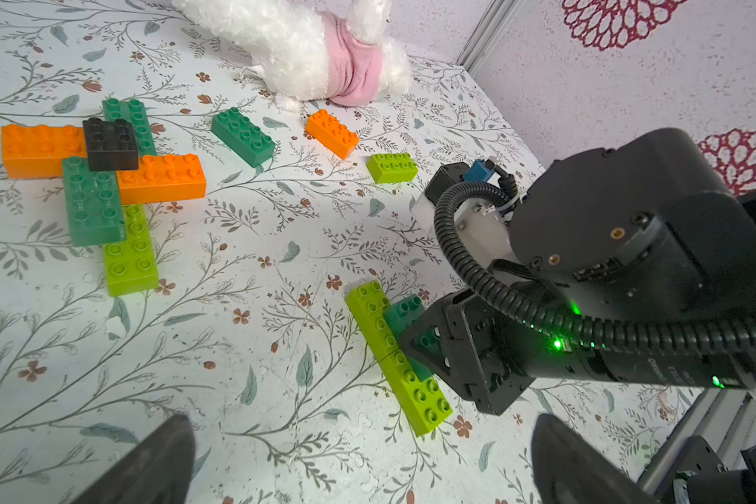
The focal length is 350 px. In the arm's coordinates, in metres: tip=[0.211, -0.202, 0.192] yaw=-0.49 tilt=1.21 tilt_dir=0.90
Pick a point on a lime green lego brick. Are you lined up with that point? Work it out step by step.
Lime green lego brick: at (422, 400)
Where the gripper would land if lowered straight down: (243, 500)
Offset right in the picture ≈ 0.126 m
Offset up in the picture ≈ 0.065 m
Picture right, in the arm's axes = (cos(yaw), sin(yaw)) = (cos(-0.49), sin(-0.49)) = (0.882, -0.471)
Picture up, in the arm's axes = (-sin(yaw), cos(yaw)) = (0.471, 0.882)
Move = offset right · picture right + offset up · picture up = 0.126 · (0.882, -0.471) + 0.065 · (0.471, 0.882) = (0.142, -0.002) m
Target = tip + move = (0.211, -0.202) + (0.142, -0.002) = (0.353, -0.204) m
Distance to move = √(0.142² + (-0.002)²) = 0.142 m
Lined up (within 0.02 m)? 0.142 ≥ 0.02, so no
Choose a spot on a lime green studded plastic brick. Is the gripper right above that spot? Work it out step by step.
Lime green studded plastic brick: at (390, 167)
Where the gripper would land if lowered straight down: (243, 500)
Offset right in the picture ≈ 0.111 m
Offset up in the picture ≈ 0.334 m
Picture right, in the arm's axes = (cos(yaw), sin(yaw)) = (cos(-0.49), sin(-0.49)) = (0.882, -0.471)
Picture up, in the arm's axes = (-sin(yaw), cos(yaw)) = (0.471, 0.882)
Move = offset right · picture right + offset up · picture up = 0.111 · (0.882, -0.471) + 0.334 · (0.471, 0.882) = (0.255, 0.242) m
Target = tip + move = (0.211, -0.202) + (0.255, 0.242) = (0.466, 0.040) m
Distance to move = √(0.255² + 0.242²) = 0.352 m
Lined up (within 0.02 m)? 0.352 ≥ 0.02, so no
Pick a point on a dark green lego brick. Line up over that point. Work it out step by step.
Dark green lego brick: at (242, 136)
Where the gripper would land if lowered straight down: (243, 500)
Offset right in the picture ≈ -0.068 m
Offset up in the picture ≈ 0.295 m
Picture right, in the arm's axes = (cos(yaw), sin(yaw)) = (cos(-0.49), sin(-0.49)) = (0.882, -0.471)
Picture up, in the arm's axes = (-sin(yaw), cos(yaw)) = (0.471, 0.882)
Move = offset right · picture right + offset up · picture up = -0.068 · (0.882, -0.471) + 0.295 · (0.471, 0.882) = (0.079, 0.292) m
Target = tip + move = (0.211, -0.202) + (0.079, 0.292) = (0.290, 0.090) m
Distance to move = √(0.079² + 0.292²) = 0.302 m
Lined up before moving (within 0.02 m)? 0.302 ≥ 0.02, so no
